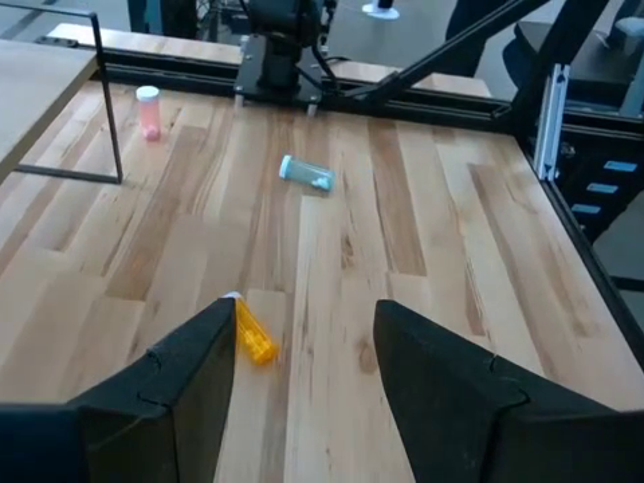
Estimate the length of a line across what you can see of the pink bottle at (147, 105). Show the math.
True size ≈ 6.4 cm
Edge pixels: (147, 86), (149, 140)
Apparent size = √((149 − 147)² + (140 − 86)²) = 54 px
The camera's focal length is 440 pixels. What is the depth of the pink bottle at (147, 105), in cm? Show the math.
Distance = focal length × true size ÷ apparent size = 440 × 6.4 ÷ 54 = 52.1 cm
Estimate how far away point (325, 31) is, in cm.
59.7
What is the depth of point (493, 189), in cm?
54.1
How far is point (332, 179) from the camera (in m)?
0.508
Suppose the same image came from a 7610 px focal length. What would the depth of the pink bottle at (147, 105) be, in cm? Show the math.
Distance = focal length × true size ÷ apparent size = 7610 × 6.4 ÷ 54 = 901.9 cm
